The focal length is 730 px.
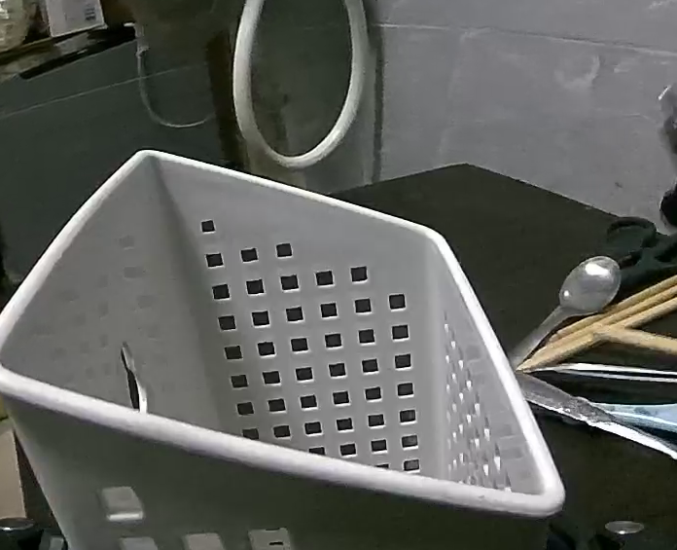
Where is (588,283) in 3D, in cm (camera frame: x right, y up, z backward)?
(14.9, -0.4, -41.6)

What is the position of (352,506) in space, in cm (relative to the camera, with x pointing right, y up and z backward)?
(0.2, -3.1, -9.5)

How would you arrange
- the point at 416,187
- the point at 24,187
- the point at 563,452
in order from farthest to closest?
the point at 24,187, the point at 416,187, the point at 563,452

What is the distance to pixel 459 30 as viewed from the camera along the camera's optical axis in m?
0.70

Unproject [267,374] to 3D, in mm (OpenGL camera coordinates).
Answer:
(-21, -29, -212)

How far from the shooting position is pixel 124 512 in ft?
0.32

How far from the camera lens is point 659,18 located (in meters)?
0.47

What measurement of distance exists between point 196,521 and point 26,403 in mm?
29

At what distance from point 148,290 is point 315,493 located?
10.0 cm

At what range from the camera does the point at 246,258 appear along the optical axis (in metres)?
0.20

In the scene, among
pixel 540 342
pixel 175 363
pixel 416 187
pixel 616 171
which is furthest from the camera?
pixel 416 187

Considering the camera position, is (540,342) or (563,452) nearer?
(563,452)

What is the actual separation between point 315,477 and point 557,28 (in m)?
0.57

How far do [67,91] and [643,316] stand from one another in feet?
3.29

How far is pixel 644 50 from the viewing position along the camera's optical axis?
496 millimetres

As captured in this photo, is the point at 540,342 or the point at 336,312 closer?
the point at 336,312

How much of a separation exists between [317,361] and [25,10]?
1965 millimetres

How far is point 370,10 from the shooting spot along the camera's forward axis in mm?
848

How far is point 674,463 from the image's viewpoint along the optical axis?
29.8cm

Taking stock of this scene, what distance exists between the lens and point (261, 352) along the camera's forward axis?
20.9cm

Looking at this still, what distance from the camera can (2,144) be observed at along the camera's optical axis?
43.59 inches

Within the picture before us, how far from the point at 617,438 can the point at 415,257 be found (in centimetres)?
18.6

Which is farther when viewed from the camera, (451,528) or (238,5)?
(238,5)
